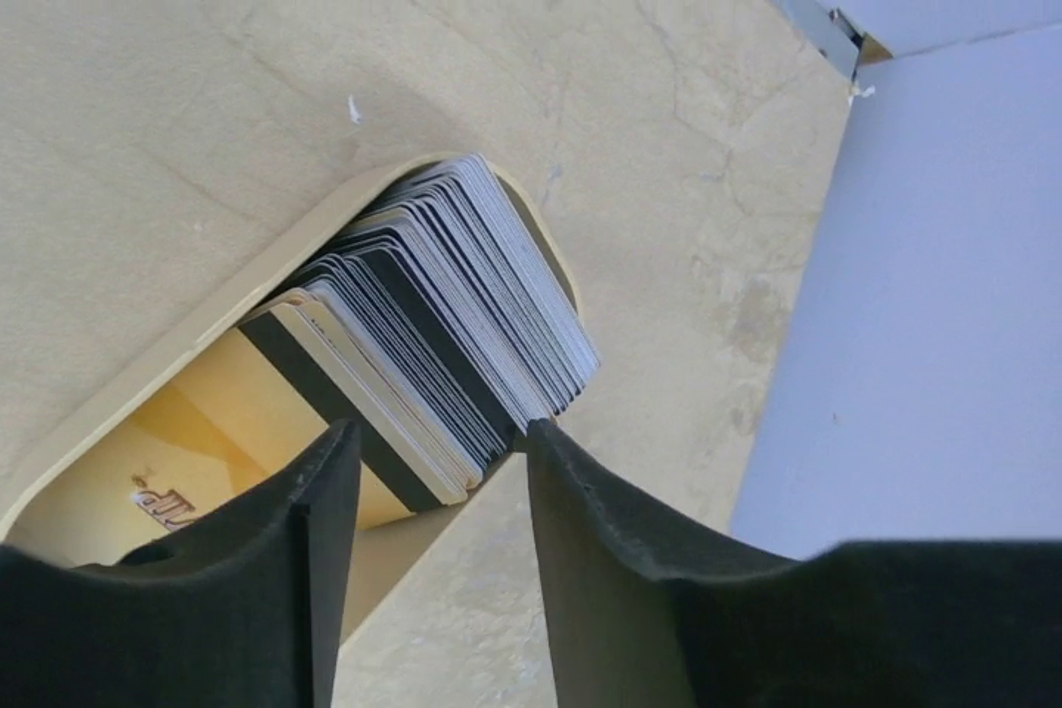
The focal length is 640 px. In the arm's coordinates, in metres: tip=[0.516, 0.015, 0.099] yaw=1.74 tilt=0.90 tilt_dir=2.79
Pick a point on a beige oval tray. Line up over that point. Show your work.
Beige oval tray: at (78, 434)
Going straight down, the gripper lands at: (383, 406)
Error right in the image ~ -0.072 m
Error up in the image ~ -0.009 m
Image right, in the arm's axes = (cos(yaw), sin(yaw)) = (cos(1.74), sin(1.74)) = (-0.168, 0.986)
Image up, in the arm's axes = (-sin(yaw), cos(yaw)) = (-0.986, -0.168)
Move = error right * image right + error up * image up = -0.072 * (-0.168, 0.986) + (-0.009) * (-0.986, -0.168) = (0.021, -0.069) m
New position = tip + move = (0.516, 0.015) + (0.021, -0.069) = (0.537, -0.054) m
Distance to move = sqrt(0.021**2 + (-0.069)**2) = 0.072 m
Already lined up (within 0.02 m)? 0.072 >= 0.02, so no
